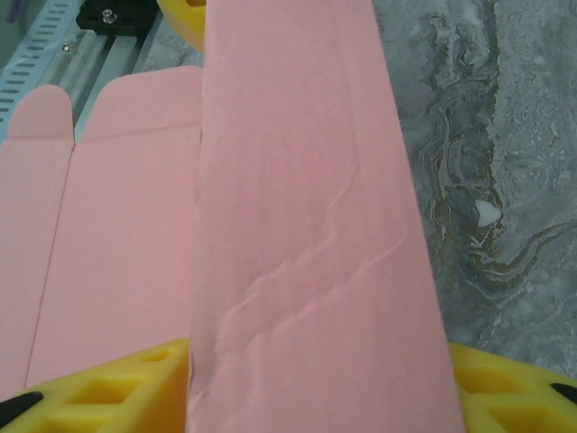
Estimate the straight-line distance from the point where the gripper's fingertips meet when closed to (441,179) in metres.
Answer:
0.218

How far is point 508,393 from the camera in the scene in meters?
0.060

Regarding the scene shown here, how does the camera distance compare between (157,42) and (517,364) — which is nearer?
(517,364)

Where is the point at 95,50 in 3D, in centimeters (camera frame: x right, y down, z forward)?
(-18.7, -15.9, 33.5)

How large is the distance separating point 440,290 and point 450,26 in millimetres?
269

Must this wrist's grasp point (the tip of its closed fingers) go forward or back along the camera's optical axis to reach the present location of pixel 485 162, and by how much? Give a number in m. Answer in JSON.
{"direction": "forward", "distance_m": 0.180}

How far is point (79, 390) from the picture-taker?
65 millimetres

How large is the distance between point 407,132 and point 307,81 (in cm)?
23.3

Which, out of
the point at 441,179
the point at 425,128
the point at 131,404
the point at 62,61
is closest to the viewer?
the point at 131,404

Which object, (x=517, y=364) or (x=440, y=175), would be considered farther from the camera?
(x=440, y=175)

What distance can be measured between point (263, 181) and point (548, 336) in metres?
0.238

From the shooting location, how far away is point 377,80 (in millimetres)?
77

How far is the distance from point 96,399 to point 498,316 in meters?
0.231

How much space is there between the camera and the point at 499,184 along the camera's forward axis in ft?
0.869

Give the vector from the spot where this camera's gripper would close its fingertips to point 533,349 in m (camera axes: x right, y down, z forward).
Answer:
(0.148, 0.046, 0.120)

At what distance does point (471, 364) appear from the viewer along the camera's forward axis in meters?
0.071

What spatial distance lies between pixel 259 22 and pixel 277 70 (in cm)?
1.7

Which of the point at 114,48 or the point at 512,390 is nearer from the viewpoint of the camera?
the point at 512,390

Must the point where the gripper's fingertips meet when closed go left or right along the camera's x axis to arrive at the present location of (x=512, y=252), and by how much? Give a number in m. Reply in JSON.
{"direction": "right", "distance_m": 0.153}

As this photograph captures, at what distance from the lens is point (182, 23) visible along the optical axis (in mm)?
124

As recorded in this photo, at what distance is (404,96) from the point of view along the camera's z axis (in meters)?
0.305

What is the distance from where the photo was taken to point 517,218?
25.2 centimetres

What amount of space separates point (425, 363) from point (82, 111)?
0.333 metres

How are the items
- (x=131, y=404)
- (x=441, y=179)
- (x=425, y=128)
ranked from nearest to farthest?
(x=131, y=404) → (x=441, y=179) → (x=425, y=128)

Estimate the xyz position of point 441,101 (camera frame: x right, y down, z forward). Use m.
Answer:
(0.131, -0.099, 0.302)

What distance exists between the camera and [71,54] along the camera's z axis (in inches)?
13.12

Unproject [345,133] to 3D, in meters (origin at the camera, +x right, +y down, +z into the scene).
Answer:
(0.011, -0.017, 0.071)
